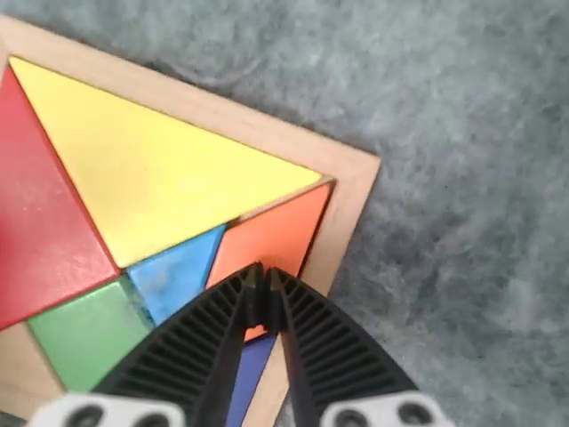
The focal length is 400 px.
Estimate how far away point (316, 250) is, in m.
0.123
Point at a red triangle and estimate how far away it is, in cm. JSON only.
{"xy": [45, 241], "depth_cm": 12.3}
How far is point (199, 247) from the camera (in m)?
0.123
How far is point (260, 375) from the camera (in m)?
0.131
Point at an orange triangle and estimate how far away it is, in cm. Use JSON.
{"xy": [275, 232], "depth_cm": 12.2}
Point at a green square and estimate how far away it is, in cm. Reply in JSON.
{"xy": [84, 334], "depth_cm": 12.8}
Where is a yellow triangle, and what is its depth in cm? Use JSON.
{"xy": [169, 169], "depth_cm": 11.9}
